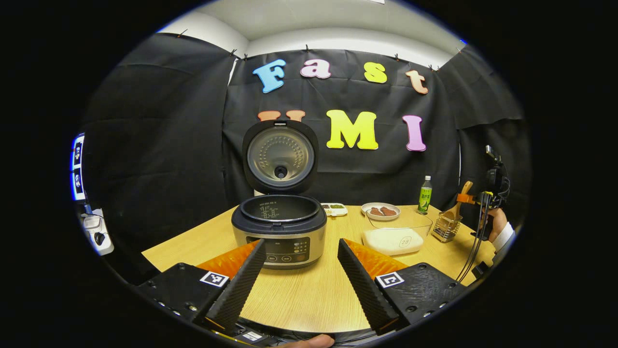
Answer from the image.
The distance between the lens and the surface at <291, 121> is 14.8 in.
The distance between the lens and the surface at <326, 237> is 17.9 in.
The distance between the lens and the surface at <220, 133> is 34.3 in.
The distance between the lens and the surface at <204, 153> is 31.0 in.
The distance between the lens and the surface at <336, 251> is 14.6 in.
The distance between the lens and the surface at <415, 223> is 19.9 in.
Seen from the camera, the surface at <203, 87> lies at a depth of 25.7 in.
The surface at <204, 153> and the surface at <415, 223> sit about 46.7 in from each other.
